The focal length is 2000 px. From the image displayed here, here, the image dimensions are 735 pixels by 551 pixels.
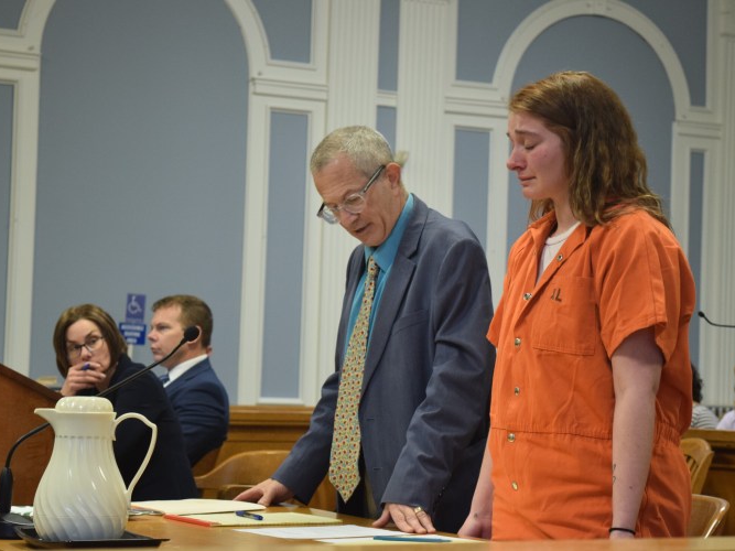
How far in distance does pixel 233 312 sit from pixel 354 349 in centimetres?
838

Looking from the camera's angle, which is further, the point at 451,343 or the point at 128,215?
the point at 128,215

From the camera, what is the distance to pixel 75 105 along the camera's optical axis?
1226 cm

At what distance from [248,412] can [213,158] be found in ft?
7.64

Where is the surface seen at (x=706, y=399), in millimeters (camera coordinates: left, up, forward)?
(-2477, -905, 14550)

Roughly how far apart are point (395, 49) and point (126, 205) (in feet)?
7.55

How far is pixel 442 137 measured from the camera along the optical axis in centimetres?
1368

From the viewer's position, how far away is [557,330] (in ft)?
11.0

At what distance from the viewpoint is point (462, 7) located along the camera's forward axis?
14059 mm

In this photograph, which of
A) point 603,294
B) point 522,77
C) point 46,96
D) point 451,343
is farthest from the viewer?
point 522,77

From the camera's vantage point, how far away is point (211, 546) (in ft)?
9.26

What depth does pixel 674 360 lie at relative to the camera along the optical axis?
330 centimetres

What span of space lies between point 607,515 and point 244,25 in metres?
9.92

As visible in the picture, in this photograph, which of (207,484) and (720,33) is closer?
(207,484)

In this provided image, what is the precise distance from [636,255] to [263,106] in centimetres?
980

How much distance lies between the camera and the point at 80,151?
1228cm

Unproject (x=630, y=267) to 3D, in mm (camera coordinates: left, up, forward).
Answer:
(-428, 13, 3239)

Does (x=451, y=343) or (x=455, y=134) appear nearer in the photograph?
(x=451, y=343)

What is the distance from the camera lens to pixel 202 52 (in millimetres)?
12781

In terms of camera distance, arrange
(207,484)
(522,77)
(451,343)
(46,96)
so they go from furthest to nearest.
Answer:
1. (522,77)
2. (46,96)
3. (207,484)
4. (451,343)

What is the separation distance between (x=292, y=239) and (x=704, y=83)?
389cm

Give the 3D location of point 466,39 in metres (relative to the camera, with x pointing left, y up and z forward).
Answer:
(-0.70, 1.66, 14.03)

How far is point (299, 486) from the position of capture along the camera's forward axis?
455 centimetres
